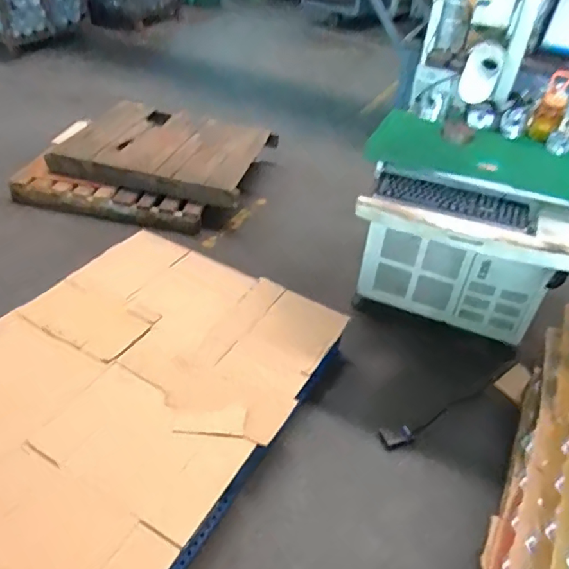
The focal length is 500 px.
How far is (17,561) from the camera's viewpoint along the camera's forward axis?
120.4 centimetres

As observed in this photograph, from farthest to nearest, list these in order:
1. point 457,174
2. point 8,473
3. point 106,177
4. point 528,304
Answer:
point 106,177 → point 528,304 → point 457,174 → point 8,473

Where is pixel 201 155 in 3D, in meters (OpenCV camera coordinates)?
(-0.453, -0.710, 2.746)

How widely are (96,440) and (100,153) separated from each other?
172.2cm

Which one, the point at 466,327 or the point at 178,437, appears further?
the point at 466,327

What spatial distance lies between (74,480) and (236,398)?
50.1 centimetres

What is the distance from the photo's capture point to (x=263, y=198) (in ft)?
9.331

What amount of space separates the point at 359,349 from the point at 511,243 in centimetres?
94.5

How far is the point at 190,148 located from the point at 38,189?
825 millimetres

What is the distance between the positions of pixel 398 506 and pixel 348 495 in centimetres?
14.9

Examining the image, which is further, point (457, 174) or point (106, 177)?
point (106, 177)

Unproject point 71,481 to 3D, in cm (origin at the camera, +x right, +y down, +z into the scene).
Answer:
(-58.9, 54.4, 138.4)

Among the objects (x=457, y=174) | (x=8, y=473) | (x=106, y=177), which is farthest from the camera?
(x=106, y=177)

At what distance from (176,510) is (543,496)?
0.896 metres

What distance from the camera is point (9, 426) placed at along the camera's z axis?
149.3 cm

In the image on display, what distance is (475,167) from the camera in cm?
160.2

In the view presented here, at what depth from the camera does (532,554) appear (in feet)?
3.557

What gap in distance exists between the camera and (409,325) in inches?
83.88

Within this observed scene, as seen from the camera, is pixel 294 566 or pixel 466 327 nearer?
pixel 294 566

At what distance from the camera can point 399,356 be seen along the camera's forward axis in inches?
85.27

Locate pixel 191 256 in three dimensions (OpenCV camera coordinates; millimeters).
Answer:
(-395, -119, 2131)

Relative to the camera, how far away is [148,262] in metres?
2.023

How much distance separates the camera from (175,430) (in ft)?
4.856
